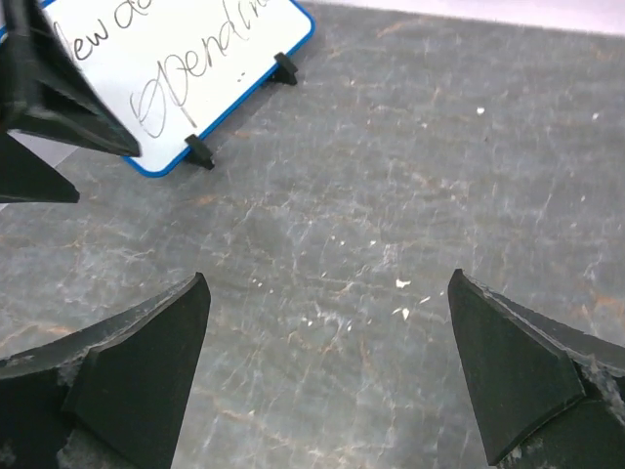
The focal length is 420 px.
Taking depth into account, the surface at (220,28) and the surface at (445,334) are 43 cm apart.
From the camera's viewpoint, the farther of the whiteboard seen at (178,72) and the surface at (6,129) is the whiteboard seen at (178,72).
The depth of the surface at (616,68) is 38 cm.
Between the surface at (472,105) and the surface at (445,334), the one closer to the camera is the surface at (445,334).
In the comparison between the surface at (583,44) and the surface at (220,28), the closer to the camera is the surface at (583,44).
